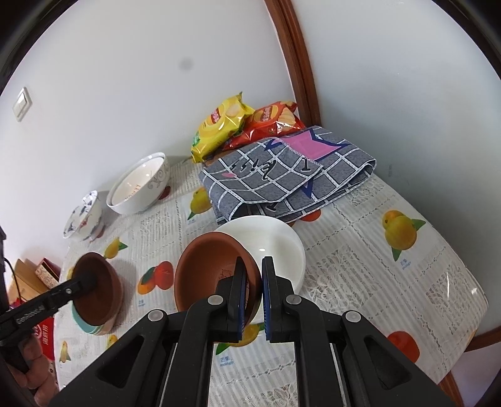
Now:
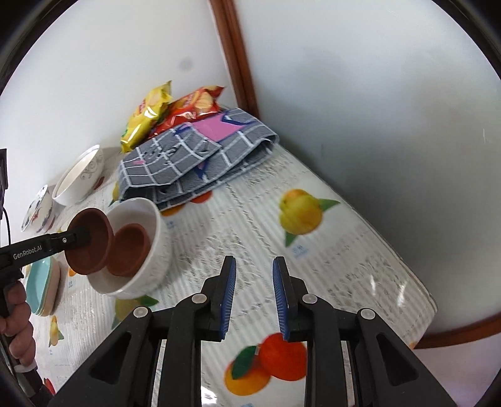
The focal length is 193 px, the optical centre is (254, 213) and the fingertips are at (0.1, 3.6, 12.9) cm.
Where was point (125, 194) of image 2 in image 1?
[237, 209]
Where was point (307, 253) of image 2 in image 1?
[410, 265]
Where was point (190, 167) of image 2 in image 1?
[298, 185]
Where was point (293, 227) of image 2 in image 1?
[396, 243]
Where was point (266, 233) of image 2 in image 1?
[377, 249]
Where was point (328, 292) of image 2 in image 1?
[426, 295]
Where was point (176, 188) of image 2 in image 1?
[285, 206]
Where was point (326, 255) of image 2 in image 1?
[422, 266]
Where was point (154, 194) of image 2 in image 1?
[261, 211]
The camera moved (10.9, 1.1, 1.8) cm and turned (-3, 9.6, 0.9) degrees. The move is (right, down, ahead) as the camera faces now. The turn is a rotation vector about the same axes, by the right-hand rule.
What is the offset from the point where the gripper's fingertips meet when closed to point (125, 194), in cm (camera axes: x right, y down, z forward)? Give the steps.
Match in image 1: (237, 209)
Lens distortion: too large to triangulate
Depth by eye ≈ 21.3 cm
Right of the camera ≈ -17.1 cm
Down from the camera ≈ -2.5 cm
Offset = (right, down, depth) − fingertips = (-17.1, -2.5, 21.3) − (0.1, 3.6, 12.9) = (-17.2, -6.1, 8.4) cm
Between the fingers? no
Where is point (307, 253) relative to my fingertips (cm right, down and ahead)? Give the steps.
Match in image 1: (410, 265)
Lens distortion: too large to triangulate
Depth by eye ≈ 19.2 cm
Right of the camera ≈ 5.5 cm
Down from the camera ≈ 4.2 cm
Offset = (right, down, depth) − fingertips = (5.5, 4.2, 19.2) − (0.1, 3.6, 12.9) = (5.4, 0.6, 6.3) cm
Between the fingers? no
